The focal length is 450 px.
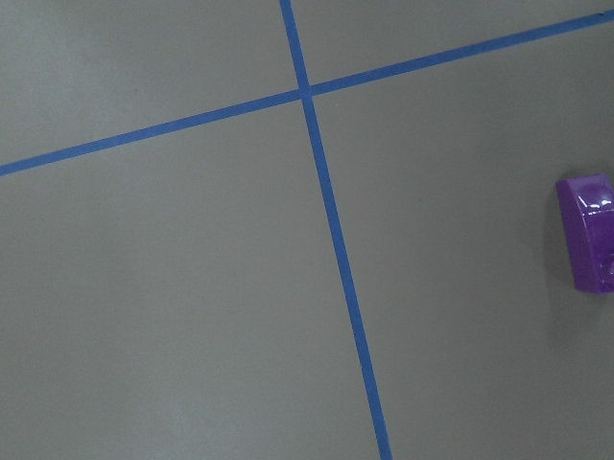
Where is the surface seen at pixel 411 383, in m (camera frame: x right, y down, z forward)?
(0.091, 0.134, 0.394)

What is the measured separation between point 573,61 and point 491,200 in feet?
0.462

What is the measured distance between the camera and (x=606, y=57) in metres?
0.386

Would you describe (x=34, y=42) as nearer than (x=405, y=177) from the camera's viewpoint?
No

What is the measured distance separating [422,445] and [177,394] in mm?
226

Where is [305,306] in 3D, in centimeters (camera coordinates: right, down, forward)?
(-0.2, 6.7, 40.6)

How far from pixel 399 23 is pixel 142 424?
17.38 inches

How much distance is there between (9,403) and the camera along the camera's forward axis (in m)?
0.433

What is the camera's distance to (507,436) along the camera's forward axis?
384 millimetres

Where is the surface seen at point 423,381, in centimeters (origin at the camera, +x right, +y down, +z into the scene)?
(10.2, 13.2, 39.3)

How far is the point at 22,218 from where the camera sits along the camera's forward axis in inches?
17.25

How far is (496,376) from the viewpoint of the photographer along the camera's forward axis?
1.268 feet

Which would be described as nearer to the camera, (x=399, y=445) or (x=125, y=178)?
(x=399, y=445)

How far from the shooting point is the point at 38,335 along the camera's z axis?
1.419ft

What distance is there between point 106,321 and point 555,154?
438mm

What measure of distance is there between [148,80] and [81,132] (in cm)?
8.4

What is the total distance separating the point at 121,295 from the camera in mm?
425

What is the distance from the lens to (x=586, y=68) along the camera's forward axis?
38.7cm

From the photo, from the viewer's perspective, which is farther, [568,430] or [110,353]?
[110,353]

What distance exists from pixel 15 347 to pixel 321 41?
416mm

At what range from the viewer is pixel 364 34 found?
409 millimetres
